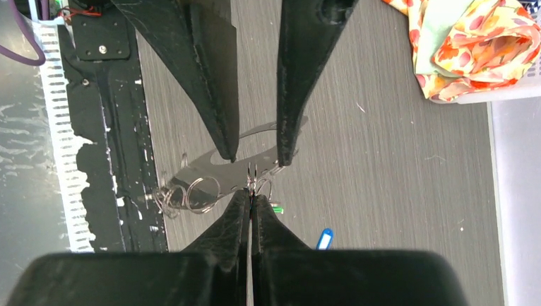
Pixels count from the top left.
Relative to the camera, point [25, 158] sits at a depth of 39.1 centimetres.
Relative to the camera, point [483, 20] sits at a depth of 55.9 centimetres.
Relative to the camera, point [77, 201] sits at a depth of 41.3 centimetres.
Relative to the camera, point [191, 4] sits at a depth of 8.2 centimetres.
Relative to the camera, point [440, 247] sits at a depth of 64.1 centimetres.
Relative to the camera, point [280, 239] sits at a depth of 8.5 centimetres.
